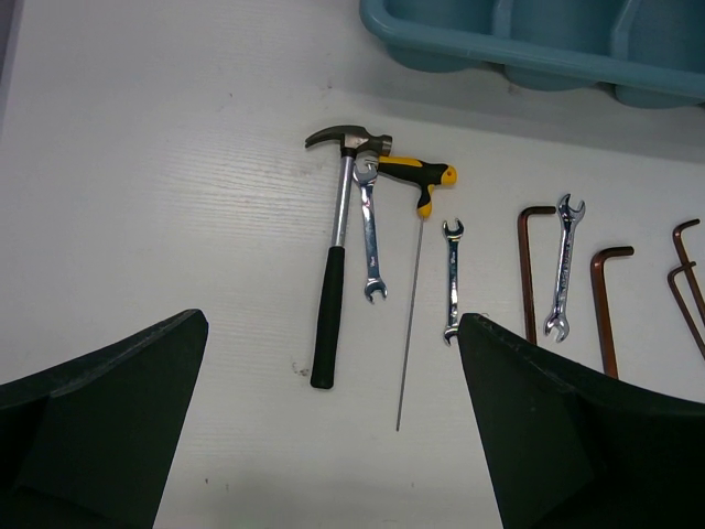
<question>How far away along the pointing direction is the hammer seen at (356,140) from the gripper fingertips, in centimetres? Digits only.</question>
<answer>26.5</answer>
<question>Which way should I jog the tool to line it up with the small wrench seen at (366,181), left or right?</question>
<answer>right</answer>
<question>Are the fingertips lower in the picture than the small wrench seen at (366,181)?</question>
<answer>yes</answer>
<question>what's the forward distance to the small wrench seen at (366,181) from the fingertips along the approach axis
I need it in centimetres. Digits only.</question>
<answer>24.4</answer>
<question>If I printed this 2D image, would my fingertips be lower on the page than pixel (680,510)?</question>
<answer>no</answer>
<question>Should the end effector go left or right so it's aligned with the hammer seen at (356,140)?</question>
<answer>right</answer>
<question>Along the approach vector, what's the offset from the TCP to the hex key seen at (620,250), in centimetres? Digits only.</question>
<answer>21.2</answer>
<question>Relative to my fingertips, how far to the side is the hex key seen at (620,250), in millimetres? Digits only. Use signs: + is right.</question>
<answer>282</answer>
